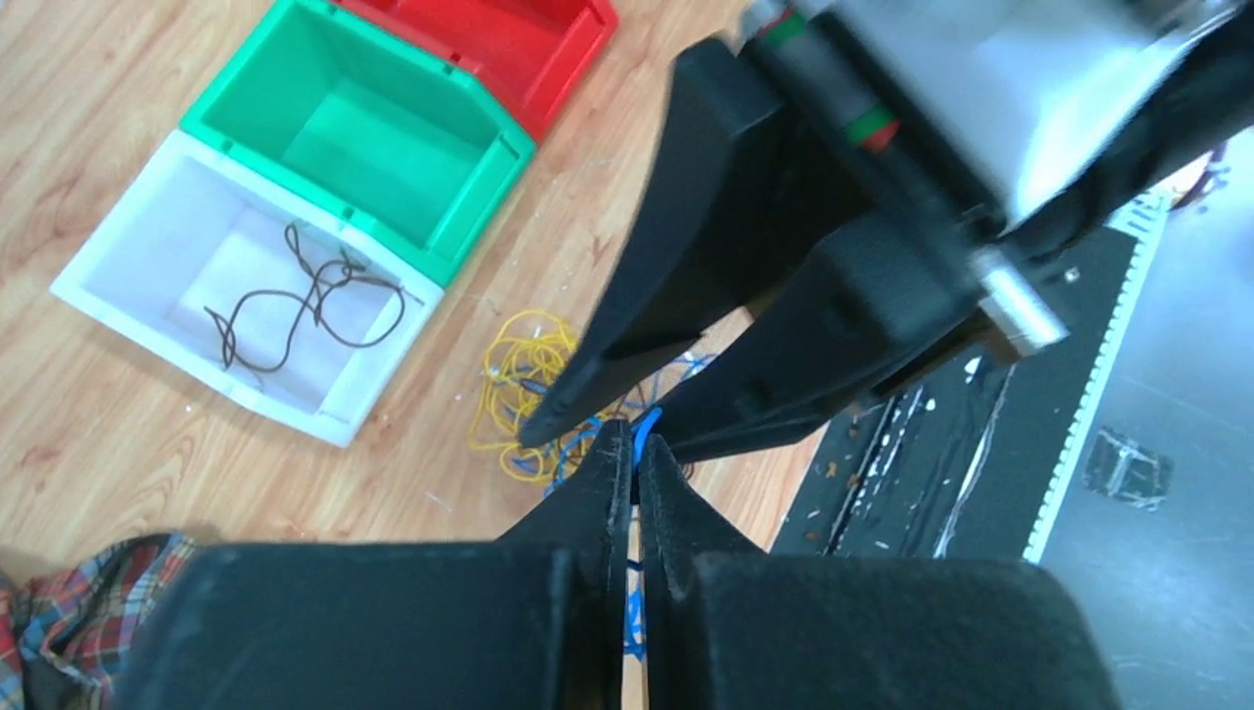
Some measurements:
Before I do anything, I need to know how wide the white plastic bin near (185,247) is. Use mm. A rough figure will do.
Roughly 120 millimeters.

what is distance of the red bin near (524,43) to the camera
Use mm. A rough figure will do.
Roughly 495 millimeters.

Which is closer to where the photo was taken from, the white plastic bin near (185,247) or the plaid shirt?
The plaid shirt.

